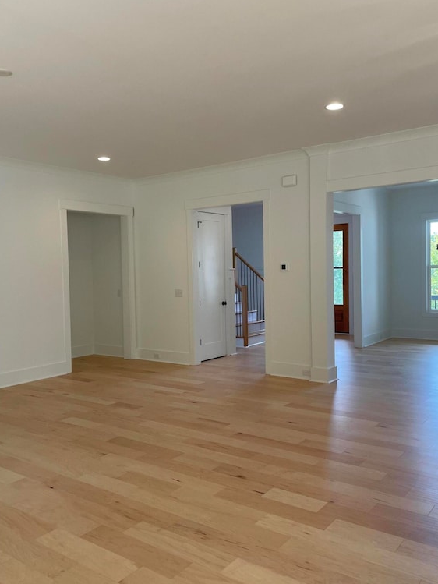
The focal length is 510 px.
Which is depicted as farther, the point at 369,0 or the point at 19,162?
the point at 19,162

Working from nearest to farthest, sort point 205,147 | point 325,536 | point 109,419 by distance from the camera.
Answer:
point 325,536 → point 109,419 → point 205,147

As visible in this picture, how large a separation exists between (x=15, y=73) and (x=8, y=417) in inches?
124

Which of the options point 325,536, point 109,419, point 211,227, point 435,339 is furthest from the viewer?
point 435,339

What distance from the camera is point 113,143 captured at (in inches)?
221

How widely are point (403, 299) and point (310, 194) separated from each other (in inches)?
183

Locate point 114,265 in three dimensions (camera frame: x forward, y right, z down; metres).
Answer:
(8.43, -1.72, -0.43)

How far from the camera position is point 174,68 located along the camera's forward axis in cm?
357

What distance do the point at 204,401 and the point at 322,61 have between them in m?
3.46

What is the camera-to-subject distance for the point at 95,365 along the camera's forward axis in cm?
775

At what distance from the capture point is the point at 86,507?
307cm

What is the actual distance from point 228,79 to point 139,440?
2918 mm

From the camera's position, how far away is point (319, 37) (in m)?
3.16

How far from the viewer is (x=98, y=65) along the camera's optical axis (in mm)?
3508

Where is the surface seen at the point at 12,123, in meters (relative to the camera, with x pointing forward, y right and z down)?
(4.80, -1.92, -1.57)

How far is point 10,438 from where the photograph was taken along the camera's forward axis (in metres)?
4.38

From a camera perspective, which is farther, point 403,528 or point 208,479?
point 208,479

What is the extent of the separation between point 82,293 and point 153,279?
4.75 feet

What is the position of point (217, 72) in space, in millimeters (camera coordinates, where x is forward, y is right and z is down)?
(3653, -8, -1559)

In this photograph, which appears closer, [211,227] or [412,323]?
[211,227]

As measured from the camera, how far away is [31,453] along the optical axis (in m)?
4.01

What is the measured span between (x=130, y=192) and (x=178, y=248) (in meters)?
1.25

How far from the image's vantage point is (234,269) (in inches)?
331
